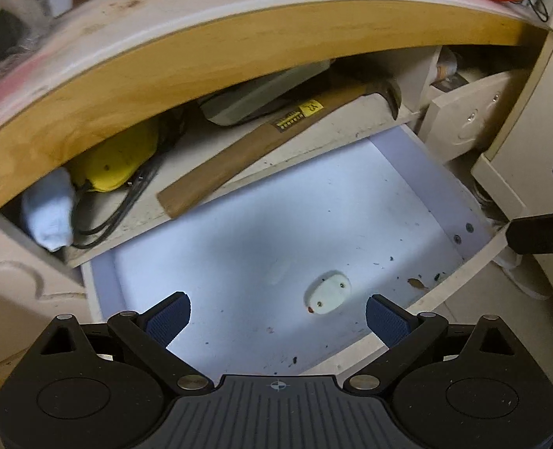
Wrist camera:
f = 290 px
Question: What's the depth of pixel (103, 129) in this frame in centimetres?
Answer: 14.8 centimetres, roughly.

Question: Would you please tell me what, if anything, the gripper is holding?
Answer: The gripper doesn't appear to be holding anything.

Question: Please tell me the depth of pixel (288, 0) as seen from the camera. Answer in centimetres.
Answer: I'd estimate 13.5 centimetres.

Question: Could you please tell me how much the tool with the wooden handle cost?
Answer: Sorry, the photo can't show its price.

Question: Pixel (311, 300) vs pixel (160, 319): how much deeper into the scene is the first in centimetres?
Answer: Just about 17.6 centimetres.

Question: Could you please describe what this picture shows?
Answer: The picture looks down past a dark gripper into an open, pale drawer that is mostly empty apart from a small whitish round object and some bits of debris, with a wooden-handled tool and other items behind it under a wood-edged surface.

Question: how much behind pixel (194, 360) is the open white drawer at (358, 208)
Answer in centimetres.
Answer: The open white drawer at (358, 208) is farther by 8.5 centimetres.

